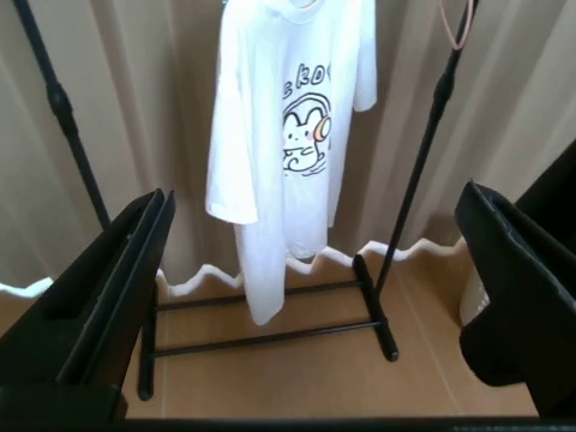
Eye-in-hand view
measured depth of the spot at (232, 411) (centimetres) = 112.9
Euclidean distance the spot at (353, 234) to the spot at (405, 27) (centimetres) = 72.0
distance from camera to the spot at (424, 369) (centimetres) = 123.4
the spot at (405, 27) camera depth (centimetres) = 87.9
nearer to lens (the spot at (353, 234) / the spot at (366, 179)) = spot at (366, 179)
